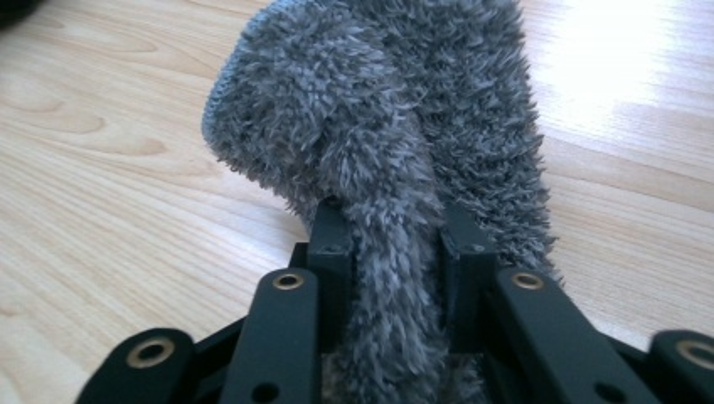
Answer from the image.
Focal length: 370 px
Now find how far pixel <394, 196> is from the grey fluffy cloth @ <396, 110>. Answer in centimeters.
2.0 centimeters
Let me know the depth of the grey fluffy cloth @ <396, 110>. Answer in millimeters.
85 millimeters
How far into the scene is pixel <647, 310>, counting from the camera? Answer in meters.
0.119 meters
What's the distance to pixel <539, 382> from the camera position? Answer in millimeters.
50 millimeters
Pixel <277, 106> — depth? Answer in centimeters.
9.0 centimeters
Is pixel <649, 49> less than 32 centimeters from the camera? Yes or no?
Yes
